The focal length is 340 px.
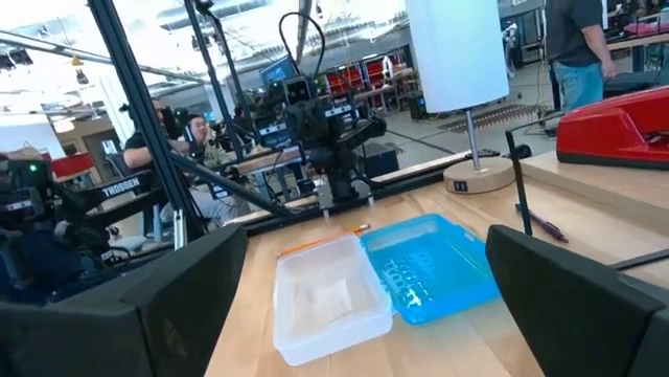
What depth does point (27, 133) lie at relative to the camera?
3657 millimetres

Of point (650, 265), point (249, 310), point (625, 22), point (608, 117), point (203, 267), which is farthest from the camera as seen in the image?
point (625, 22)

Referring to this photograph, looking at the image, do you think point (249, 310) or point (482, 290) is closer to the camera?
point (482, 290)

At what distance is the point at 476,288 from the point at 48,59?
4821mm

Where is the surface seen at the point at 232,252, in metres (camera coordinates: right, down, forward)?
(-0.029, 0.019, 0.102)

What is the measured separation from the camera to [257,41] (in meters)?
4.357

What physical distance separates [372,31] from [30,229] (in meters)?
4.581

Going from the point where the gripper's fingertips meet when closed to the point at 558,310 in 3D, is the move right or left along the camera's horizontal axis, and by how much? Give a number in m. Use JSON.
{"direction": "right", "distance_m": 0.043}

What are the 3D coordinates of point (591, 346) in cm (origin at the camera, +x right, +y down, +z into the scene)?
(5.5, 3.3, 7.1)

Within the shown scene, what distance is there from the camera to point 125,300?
6.2 cm

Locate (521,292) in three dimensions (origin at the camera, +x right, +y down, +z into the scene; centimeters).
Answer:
(5.1, 2.8, 9.2)

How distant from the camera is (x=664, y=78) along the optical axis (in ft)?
10.401

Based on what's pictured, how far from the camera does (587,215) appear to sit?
467 millimetres

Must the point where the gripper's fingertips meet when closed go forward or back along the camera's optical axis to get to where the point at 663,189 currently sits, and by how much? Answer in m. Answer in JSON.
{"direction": "forward", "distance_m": 0.099}

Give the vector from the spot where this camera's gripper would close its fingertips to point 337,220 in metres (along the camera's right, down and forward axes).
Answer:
(0.001, 0.049, 0.623)

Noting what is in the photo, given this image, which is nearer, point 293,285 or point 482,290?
point 482,290

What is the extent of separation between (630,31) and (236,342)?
452.5cm

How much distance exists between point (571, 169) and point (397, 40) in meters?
4.824

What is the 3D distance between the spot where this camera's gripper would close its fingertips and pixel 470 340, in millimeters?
275

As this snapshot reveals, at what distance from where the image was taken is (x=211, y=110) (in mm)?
4620

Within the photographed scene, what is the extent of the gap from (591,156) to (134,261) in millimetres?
856

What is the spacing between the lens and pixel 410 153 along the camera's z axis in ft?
12.637

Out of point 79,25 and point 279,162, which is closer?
point 279,162

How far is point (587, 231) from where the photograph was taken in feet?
1.409

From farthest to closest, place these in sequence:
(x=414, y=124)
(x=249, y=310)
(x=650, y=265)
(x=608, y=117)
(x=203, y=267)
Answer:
(x=414, y=124) > (x=249, y=310) > (x=650, y=265) > (x=608, y=117) > (x=203, y=267)

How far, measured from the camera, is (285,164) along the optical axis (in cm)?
197.8

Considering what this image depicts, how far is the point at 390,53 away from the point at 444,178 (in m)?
4.394
